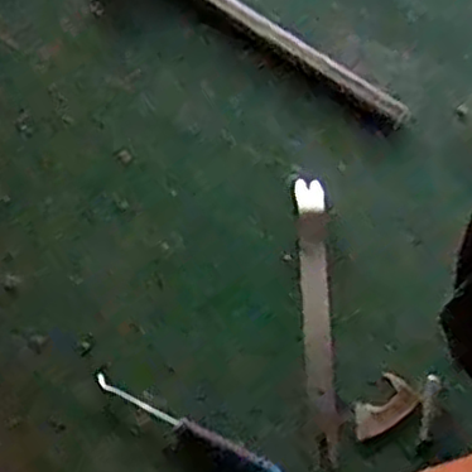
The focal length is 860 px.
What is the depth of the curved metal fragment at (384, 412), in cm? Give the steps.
Opposite edges: (408, 382), (356, 438)
Actual size ≈ 6.0 cm
Apparent size = √((408 − 356)² + (438 − 382)²) = 76 px
Distance from the camera = focal length × actual size ÷ apparent size = 860 × 6.0 ÷ 76 = 67.9 cm
